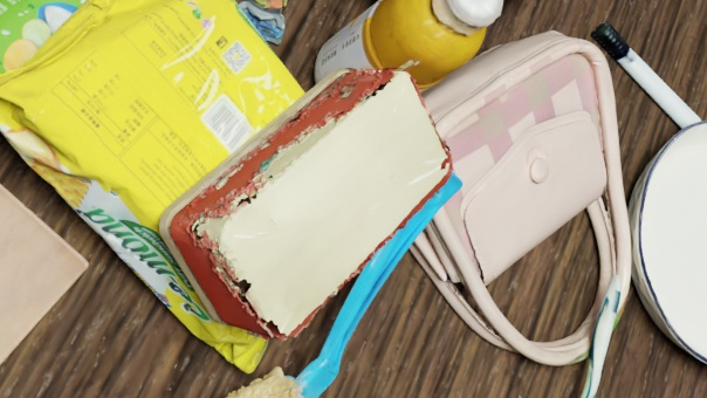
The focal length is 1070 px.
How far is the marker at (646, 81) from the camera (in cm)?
91.7
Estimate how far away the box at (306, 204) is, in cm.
63.0
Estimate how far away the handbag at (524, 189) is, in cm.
79.6
